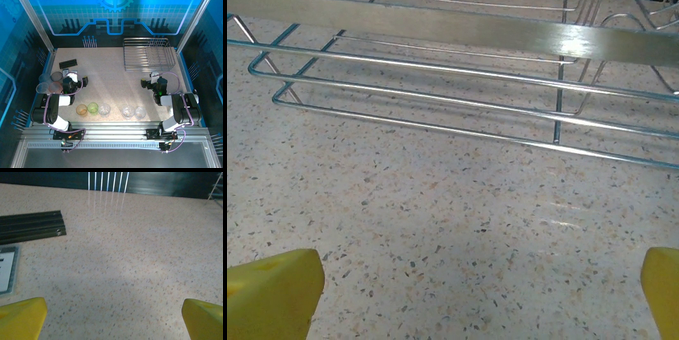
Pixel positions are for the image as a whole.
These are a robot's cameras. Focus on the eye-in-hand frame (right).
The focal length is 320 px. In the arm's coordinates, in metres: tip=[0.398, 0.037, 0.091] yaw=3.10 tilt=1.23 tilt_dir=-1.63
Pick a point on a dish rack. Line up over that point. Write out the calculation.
Dish rack: pixel (459, 27)
Going straight down, the gripper lands at: (474, 336)
Error right in the picture ≈ -0.009 m
Error up in the picture ≈ 0.105 m
Picture right, in the arm's axes = (cos(yaw), sin(yaw)) = (cos(3.10), sin(3.10)) = (-0.999, 0.042)
Picture up, in the arm's axes = (-sin(yaw), cos(yaw)) = (-0.042, -0.999)
Move = error right × picture right + error up × picture up = -0.009 × (-0.999, 0.042) + 0.105 × (-0.042, -0.999) = (0.005, -0.105) m
New position = tip + move = (0.398, 0.037) + (0.005, -0.105) = (0.403, -0.068) m
Distance to move = √(0.005² + (-0.105)²) = 0.105 m
Already lined up (within 0.02 m)? 0.105 ≥ 0.02, so no
